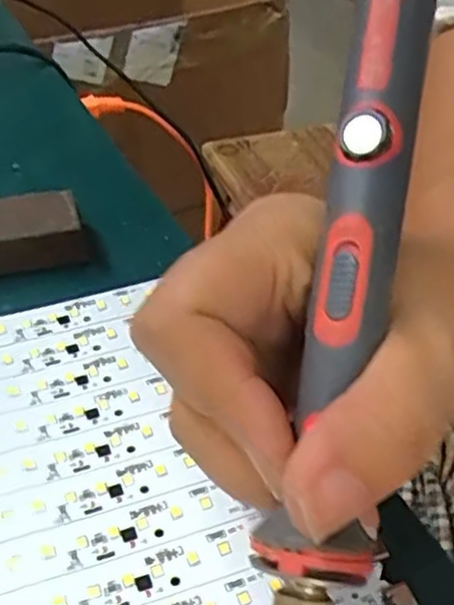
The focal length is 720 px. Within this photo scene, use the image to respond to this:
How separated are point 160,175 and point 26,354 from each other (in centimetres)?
85.9

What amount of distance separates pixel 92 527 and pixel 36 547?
0.018m

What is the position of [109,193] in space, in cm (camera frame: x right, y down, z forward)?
(-5.9, -5.4, 37.1)

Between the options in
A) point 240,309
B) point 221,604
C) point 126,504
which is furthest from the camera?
point 126,504

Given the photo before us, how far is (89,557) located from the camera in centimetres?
20.9

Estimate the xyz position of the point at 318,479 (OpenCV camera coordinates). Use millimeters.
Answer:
(17, 34, 134)

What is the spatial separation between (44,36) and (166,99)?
0.605 feet

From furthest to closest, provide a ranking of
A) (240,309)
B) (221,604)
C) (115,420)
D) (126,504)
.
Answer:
(115,420), (126,504), (221,604), (240,309)

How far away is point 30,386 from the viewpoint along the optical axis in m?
0.261

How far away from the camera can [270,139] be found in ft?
2.849

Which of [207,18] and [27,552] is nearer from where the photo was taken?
[27,552]

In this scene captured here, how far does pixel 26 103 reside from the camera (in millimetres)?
434

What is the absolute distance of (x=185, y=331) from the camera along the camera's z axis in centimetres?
15.3

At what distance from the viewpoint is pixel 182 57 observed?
102.5cm

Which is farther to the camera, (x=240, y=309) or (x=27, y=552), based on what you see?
(x=27, y=552)

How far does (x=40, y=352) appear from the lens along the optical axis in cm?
27.4

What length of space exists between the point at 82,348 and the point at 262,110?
97.3 centimetres

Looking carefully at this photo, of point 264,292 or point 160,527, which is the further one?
point 160,527

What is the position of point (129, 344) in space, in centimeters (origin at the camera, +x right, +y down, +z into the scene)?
(-3.7, 1.7, 27.7)

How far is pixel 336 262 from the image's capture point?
160mm

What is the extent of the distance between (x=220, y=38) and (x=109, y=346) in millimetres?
864

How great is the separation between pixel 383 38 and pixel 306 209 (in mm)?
40

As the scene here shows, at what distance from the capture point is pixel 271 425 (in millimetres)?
152
